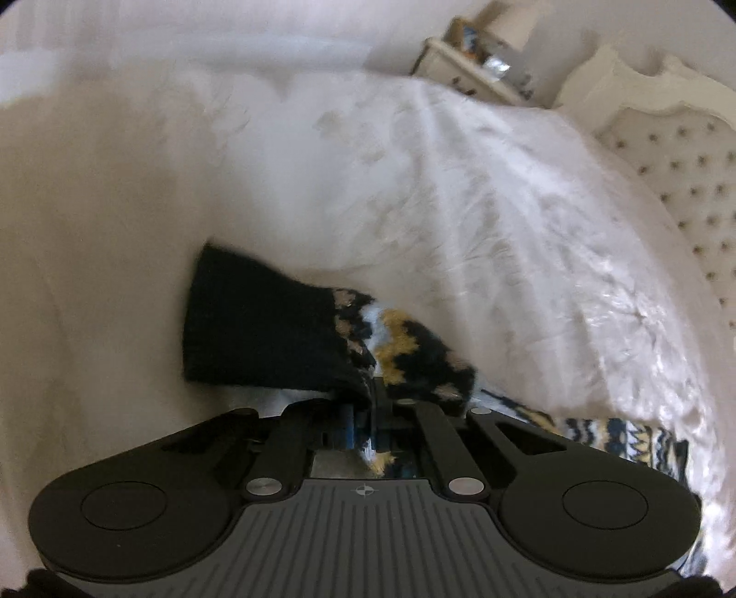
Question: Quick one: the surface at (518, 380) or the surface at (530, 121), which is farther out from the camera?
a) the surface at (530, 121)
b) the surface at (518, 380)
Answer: a) the surface at (530, 121)

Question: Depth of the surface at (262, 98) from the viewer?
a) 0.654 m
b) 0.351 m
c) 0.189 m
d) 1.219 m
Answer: c) 0.189 m

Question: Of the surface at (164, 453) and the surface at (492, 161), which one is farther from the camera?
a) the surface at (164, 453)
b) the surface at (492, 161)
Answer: b) the surface at (492, 161)

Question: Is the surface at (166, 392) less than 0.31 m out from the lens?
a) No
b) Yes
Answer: b) Yes

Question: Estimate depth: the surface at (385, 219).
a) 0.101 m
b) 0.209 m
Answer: b) 0.209 m

